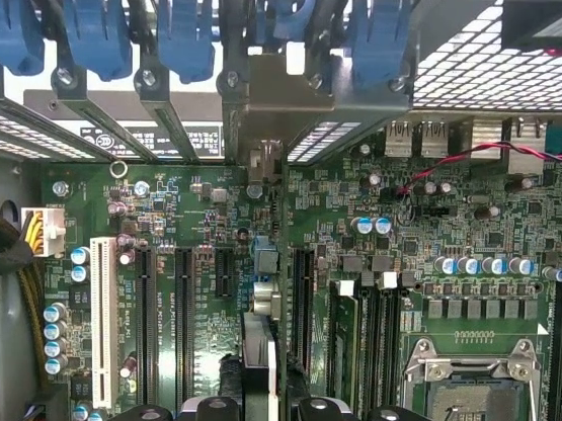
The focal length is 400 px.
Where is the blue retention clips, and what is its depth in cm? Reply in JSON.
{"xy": [182, 34], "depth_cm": 8.3}
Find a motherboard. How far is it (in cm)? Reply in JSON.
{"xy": [219, 217], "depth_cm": 20.7}
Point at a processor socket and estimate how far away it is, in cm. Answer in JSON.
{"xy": [471, 389], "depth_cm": 21.5}
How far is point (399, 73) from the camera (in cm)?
9.6
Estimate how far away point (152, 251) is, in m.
0.205
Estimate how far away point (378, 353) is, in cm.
21.3
